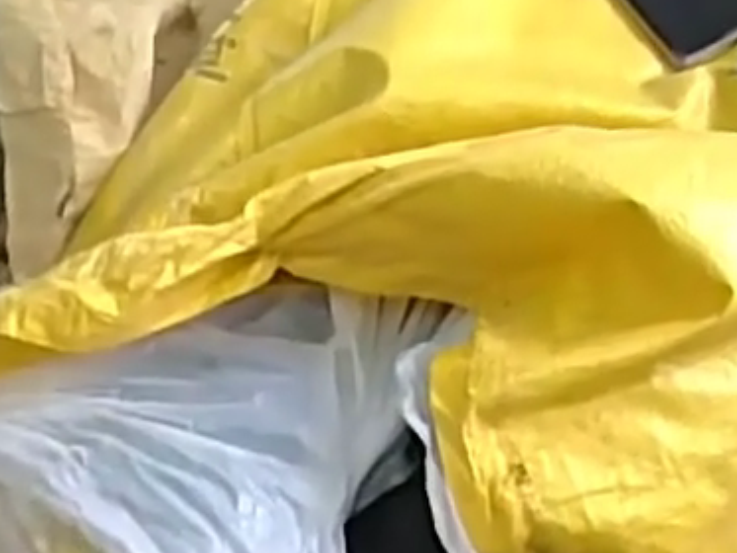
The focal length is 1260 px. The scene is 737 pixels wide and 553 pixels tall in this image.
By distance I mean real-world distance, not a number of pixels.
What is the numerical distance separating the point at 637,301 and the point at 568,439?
64 millimetres

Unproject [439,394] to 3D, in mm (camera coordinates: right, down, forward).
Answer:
(29, 47, 506)

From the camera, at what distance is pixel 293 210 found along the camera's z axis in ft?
1.779

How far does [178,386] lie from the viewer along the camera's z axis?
56.0 cm

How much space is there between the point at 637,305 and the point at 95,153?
300 millimetres

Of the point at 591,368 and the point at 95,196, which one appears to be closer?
the point at 591,368

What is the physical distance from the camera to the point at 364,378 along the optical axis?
0.594 metres

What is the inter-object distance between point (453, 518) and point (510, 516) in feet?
0.079

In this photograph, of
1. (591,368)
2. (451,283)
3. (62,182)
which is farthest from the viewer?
(62,182)

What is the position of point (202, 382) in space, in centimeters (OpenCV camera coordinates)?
(-7.2, 4.6, 56.4)

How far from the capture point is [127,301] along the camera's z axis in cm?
53.3

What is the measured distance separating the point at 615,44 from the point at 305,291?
0.222 m

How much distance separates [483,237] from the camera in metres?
0.528

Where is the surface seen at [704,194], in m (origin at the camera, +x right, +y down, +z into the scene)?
(0.137, -0.033, 0.504)

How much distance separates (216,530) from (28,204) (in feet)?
0.791

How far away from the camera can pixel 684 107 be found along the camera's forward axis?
0.627 meters

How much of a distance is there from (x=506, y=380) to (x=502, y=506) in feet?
0.174

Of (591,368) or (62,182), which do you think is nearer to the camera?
(591,368)

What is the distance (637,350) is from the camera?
1.620 ft

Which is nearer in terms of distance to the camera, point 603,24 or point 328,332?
point 328,332

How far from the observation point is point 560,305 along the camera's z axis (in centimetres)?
53.6

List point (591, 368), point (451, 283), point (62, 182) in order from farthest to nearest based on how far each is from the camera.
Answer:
1. point (62, 182)
2. point (451, 283)
3. point (591, 368)

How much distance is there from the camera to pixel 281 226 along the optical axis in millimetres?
544
